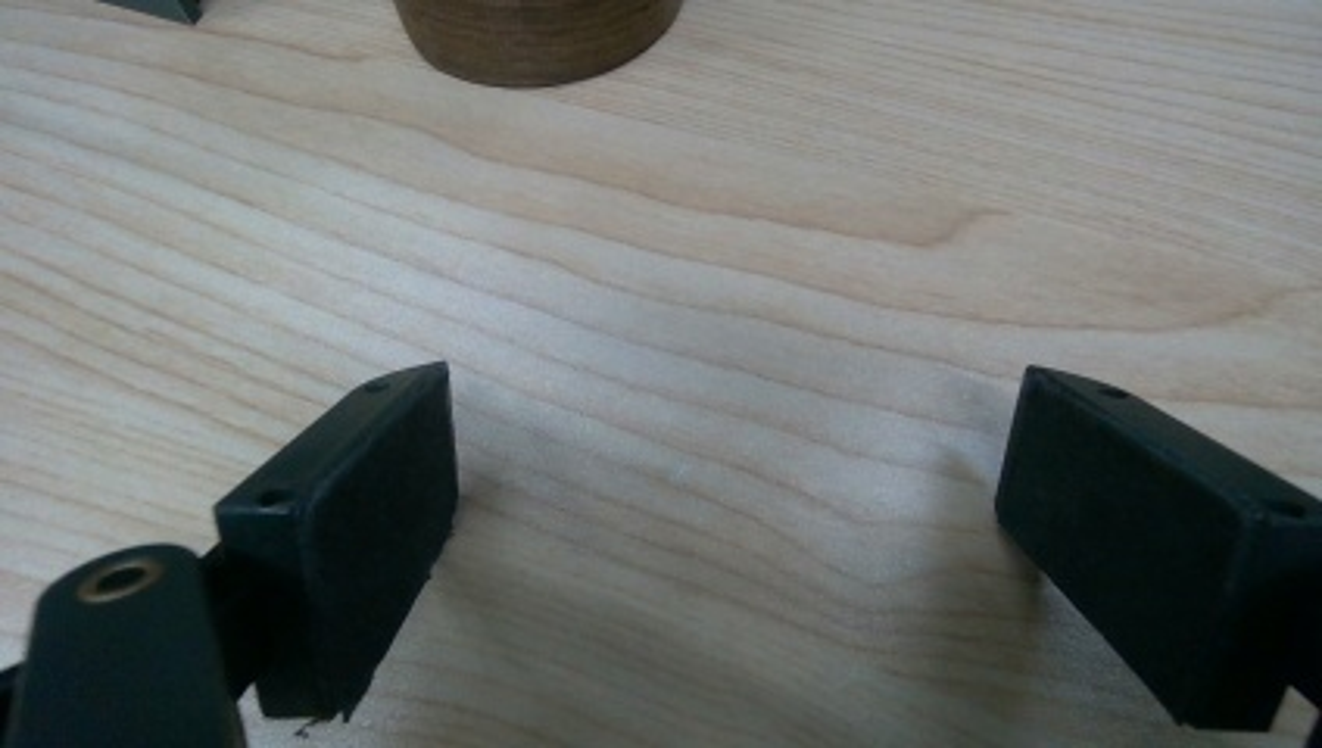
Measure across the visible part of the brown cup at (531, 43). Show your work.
Actual span ≈ 4.9 cm
Opposite edges: (416, 43), (650, 43)
Span in the image = 650 − 416 = 234 px
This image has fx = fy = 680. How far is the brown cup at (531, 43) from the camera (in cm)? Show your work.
Depth = focal length × actual span / span in the image = 680 × 4.9 / 234 = 14.2 cm
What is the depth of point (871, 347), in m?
0.113
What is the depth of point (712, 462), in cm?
10.4
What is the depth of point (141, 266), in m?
0.122
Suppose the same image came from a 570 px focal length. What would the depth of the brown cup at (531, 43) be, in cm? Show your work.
Depth = focal length × actual span / span in the image = 570 × 4.9 / 234 = 11.9 cm
